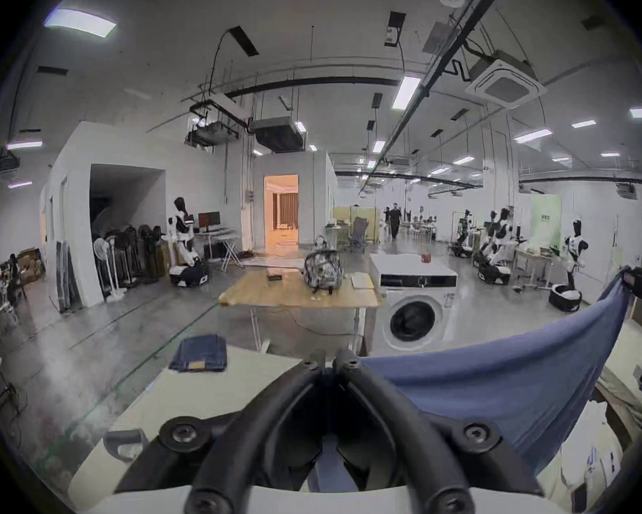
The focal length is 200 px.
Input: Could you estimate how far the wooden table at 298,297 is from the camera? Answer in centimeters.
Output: around 121.1cm
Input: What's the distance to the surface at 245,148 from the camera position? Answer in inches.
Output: around 210.6in
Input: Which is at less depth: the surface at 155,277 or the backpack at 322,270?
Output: the backpack at 322,270
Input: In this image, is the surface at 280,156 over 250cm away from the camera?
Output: yes
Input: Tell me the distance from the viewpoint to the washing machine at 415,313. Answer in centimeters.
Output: around 134.6cm
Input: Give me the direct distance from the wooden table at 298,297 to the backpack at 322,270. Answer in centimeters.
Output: around 22.1cm
